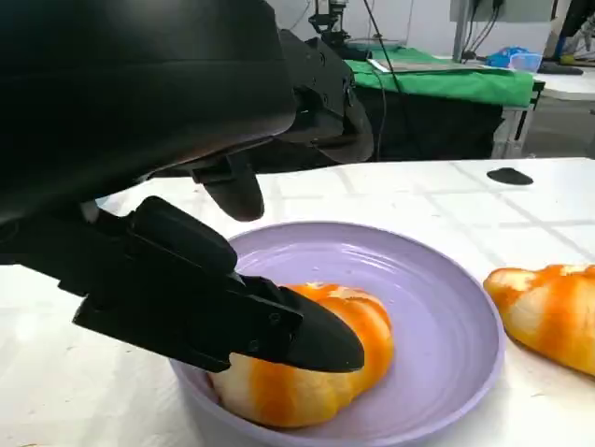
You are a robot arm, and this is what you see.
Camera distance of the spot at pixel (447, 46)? 194.7 centimeters
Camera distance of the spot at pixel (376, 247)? 30.3 centimeters
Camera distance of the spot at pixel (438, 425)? 14.5 centimeters
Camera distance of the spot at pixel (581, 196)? 44.0 centimeters
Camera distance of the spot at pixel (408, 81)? 76.9 centimeters
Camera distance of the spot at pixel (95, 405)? 18.9 centimeters
